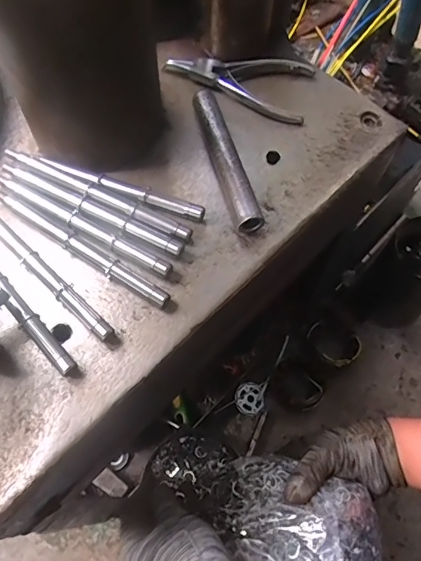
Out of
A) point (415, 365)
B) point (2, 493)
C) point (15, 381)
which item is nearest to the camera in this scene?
point (2, 493)

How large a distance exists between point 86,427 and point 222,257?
152 mm

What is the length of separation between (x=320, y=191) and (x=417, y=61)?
34.0 centimetres

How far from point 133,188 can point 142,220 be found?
1.22 inches

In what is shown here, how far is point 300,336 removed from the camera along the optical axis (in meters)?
0.765

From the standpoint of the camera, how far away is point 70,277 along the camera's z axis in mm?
329

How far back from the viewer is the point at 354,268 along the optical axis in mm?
806

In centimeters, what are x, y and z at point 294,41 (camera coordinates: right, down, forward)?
(11.4, -32.5, 59.8)

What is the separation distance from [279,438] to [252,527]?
28.8 cm

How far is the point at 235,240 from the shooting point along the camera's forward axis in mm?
341

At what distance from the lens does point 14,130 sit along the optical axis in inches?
15.15

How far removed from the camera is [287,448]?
480 mm

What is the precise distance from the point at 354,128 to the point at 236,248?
167mm

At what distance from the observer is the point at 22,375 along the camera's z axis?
0.293m

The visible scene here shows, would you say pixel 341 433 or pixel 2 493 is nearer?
pixel 2 493

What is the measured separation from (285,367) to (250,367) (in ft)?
0.196

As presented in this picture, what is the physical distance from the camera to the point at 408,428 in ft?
1.462

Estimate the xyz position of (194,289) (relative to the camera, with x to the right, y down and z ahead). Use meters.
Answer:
(-0.012, 0.007, 0.320)

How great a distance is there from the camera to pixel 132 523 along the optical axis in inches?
16.50

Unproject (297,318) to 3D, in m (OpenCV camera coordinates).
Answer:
(0.152, 0.066, 0.768)

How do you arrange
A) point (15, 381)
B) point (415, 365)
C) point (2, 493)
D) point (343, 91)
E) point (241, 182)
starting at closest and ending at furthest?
point (2, 493) < point (15, 381) < point (241, 182) < point (343, 91) < point (415, 365)

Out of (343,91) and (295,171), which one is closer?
(295,171)

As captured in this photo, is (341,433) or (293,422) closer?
(341,433)
